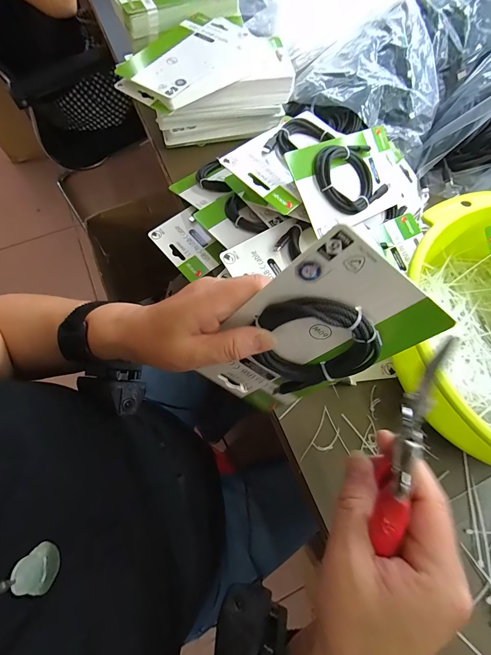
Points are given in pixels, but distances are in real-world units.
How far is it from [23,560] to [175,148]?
51.2cm

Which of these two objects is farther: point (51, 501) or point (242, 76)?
point (242, 76)

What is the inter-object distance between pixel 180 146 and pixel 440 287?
1.372 feet

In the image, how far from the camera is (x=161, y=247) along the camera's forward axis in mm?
416

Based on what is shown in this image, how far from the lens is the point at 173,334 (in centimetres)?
19.9

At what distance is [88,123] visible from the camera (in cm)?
93.4

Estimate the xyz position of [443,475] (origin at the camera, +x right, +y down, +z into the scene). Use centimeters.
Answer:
(19.8, 14.8, 31.1)

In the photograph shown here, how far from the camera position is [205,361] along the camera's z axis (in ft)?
0.676

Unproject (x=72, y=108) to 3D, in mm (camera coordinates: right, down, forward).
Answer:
(-485, -613, 871)

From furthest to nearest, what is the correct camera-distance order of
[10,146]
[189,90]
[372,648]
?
[10,146]
[189,90]
[372,648]

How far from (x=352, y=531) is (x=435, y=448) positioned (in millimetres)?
207

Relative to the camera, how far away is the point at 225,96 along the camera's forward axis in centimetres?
43.4

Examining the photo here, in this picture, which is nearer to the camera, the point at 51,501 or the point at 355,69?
the point at 51,501

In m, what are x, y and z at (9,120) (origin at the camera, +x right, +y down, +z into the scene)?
(-0.957, -0.841, 1.261)

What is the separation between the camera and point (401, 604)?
14.3 centimetres

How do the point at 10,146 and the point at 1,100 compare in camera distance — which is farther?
the point at 10,146

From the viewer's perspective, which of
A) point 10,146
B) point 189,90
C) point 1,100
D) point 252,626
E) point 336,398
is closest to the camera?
point 252,626

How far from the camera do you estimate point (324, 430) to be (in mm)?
325

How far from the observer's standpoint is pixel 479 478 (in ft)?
1.023

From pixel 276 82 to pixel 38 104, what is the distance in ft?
2.435

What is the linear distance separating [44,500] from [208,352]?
0.435ft

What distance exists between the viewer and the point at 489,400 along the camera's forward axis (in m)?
0.295

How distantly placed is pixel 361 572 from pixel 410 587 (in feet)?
0.069
